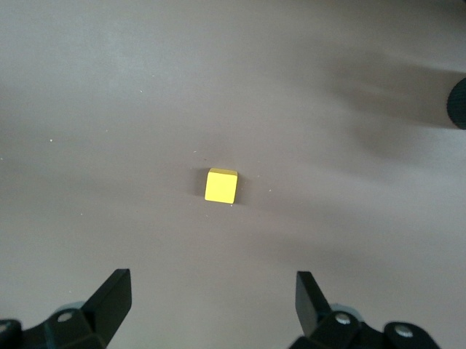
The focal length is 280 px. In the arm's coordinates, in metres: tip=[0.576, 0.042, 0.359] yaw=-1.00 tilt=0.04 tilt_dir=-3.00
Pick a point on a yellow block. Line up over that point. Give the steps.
Yellow block: pixel (220, 188)
Going straight down, the gripper lands at: (230, 181)
Gap right in the picture: about -0.017 m
Gap up in the picture: about -0.013 m
Picture right, in the arm's axes = (cos(yaw), sin(yaw)) = (cos(-1.00), sin(-1.00)) = (0.540, -0.841)
Picture up, in the arm's axes = (-sin(yaw), cos(yaw)) = (0.841, 0.540)
Move = gap right * picture right + gap up * picture up = -0.017 * (0.540, -0.841) + (-0.013) * (0.841, 0.540) = (-0.020, 0.007) m
Target = tip + move = (0.576, 0.042) + (-0.020, 0.007) = (0.556, 0.049) m
Length of the move = sqrt((-0.020)^2 + 0.007^2) = 0.021 m
Lined up already (within 0.02 m)? 0.021 >= 0.02, so no
